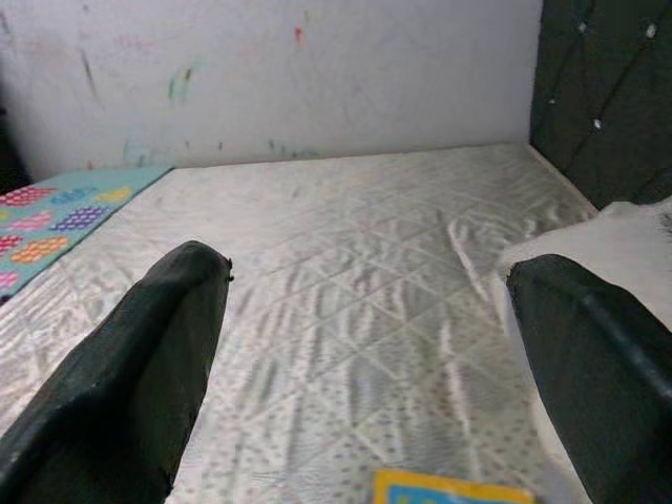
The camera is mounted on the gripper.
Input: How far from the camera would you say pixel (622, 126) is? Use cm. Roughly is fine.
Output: 80 cm, roughly.
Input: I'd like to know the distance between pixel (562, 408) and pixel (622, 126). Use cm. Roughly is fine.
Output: The distance is about 91 cm.
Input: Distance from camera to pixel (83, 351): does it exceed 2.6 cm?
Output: Yes
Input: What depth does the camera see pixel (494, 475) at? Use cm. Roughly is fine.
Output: The camera is 43 cm from pixel (494, 475).
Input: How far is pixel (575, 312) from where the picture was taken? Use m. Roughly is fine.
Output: Estimated at 0.08 m.
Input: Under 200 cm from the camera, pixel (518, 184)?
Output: Yes
